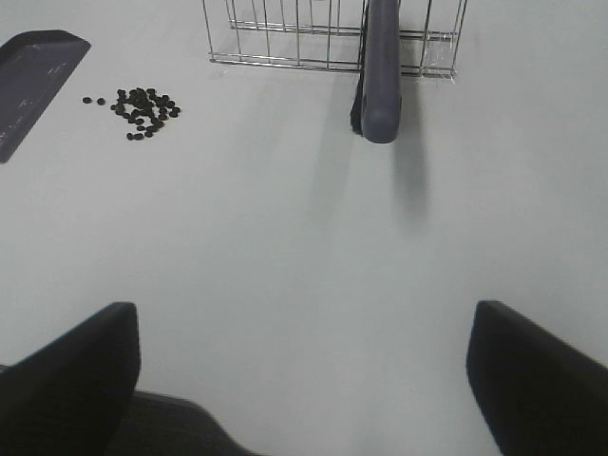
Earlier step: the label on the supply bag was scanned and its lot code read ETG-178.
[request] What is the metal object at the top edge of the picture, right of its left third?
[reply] A wire rack or basket
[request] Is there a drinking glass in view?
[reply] No, there is no drinking glass in view.
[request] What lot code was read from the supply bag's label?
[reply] ETG-178
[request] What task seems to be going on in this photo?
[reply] Small dark beans seem to be about to be swept up from a white surface.
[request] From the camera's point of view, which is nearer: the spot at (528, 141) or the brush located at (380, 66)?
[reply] brush located at (380, 66)
